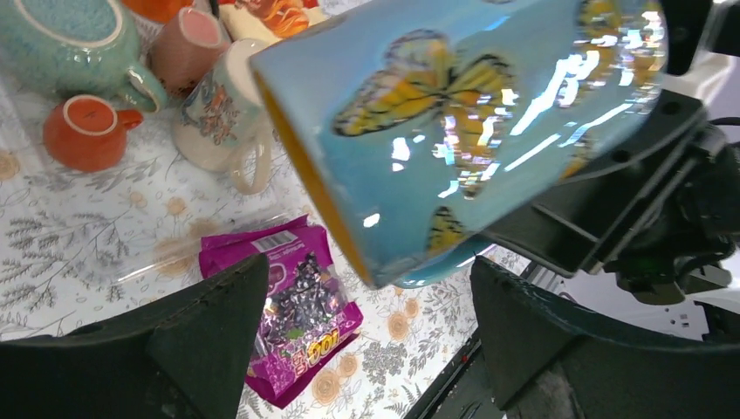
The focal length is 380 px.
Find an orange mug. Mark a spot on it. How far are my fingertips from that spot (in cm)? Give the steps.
Where the fingertips would meet: at (366, 261), depth ≈ 14.9 cm
Orange mug: at (85, 127), depth ≈ 32.1 cm
Forward = object depth - fingertip depth = 32.1 - 14.9 = 17.2 cm
Right of the fingertips ≈ -24.5 cm
Down from the fingertips ≈ -9.4 cm
Distance = sqrt(forward^2 + right^2 + down^2) = sqrt(17.2^2 + (-24.5)^2 + (-9.4)^2) = 31.4 cm
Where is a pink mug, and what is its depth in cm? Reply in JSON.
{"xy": [191, 43], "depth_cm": 37.2}
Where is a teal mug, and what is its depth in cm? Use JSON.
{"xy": [70, 44], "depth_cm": 30.2}
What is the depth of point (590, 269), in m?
0.20
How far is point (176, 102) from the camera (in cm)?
43.4
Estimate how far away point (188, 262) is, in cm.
39.9
